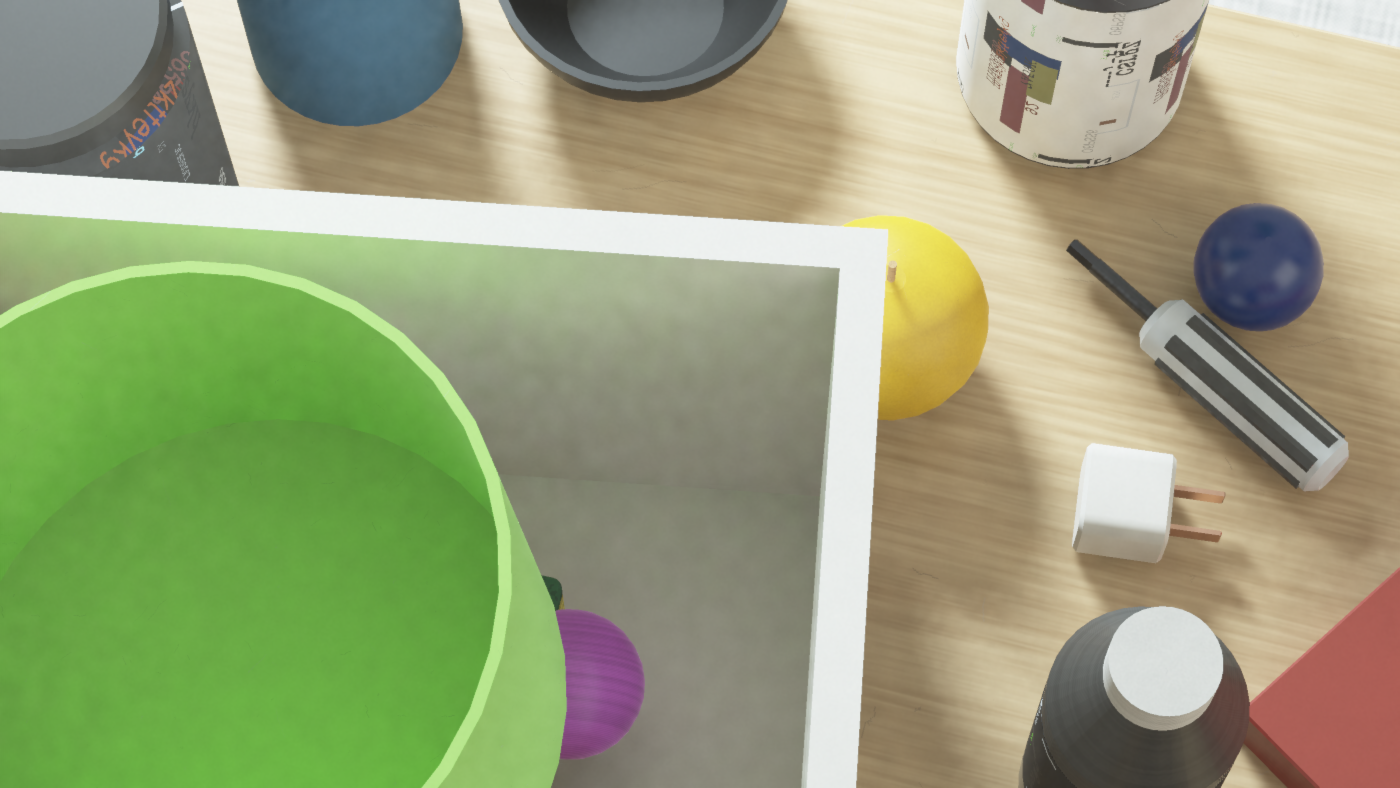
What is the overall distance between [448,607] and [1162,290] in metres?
0.29

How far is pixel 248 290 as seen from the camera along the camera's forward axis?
0.79 meters

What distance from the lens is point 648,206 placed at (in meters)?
1.03

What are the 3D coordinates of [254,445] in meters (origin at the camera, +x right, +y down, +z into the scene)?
(-0.120, 0.014, 0.861)

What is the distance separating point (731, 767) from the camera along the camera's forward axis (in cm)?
95.2

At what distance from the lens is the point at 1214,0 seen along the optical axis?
1.75 m

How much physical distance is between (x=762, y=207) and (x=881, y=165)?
41 millimetres

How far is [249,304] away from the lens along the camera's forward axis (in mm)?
794

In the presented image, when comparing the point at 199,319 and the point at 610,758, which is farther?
the point at 610,758

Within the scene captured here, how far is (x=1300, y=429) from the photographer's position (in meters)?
0.97

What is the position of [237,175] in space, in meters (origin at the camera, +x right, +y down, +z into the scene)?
(-0.148, -0.070, 1.030)

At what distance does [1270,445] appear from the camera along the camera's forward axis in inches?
38.45

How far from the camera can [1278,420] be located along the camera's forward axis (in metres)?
0.97

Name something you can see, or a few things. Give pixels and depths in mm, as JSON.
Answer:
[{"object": "charger", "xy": [1132, 504], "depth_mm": 960}, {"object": "bottle", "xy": [1139, 706], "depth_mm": 834}]

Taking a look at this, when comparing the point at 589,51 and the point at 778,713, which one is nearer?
the point at 778,713

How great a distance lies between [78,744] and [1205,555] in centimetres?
35.0

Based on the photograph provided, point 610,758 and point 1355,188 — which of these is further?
point 1355,188

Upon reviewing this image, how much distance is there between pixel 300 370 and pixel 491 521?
0.211ft
